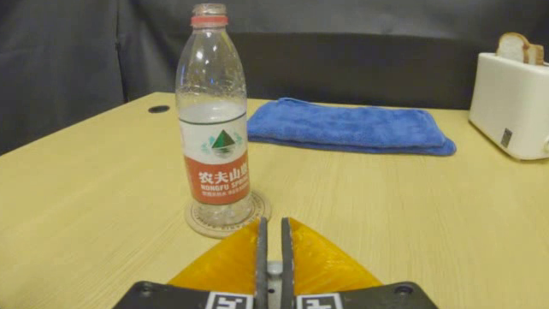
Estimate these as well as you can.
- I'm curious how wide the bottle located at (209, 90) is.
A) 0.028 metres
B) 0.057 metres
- B
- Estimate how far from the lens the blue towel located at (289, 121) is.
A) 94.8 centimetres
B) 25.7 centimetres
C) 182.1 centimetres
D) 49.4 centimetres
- D
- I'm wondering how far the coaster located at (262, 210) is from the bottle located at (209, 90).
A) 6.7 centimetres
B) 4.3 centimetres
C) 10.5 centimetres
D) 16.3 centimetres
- D
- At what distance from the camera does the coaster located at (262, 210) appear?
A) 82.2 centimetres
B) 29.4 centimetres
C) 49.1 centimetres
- B
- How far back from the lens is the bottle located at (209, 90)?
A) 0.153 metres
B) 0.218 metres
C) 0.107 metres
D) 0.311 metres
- B
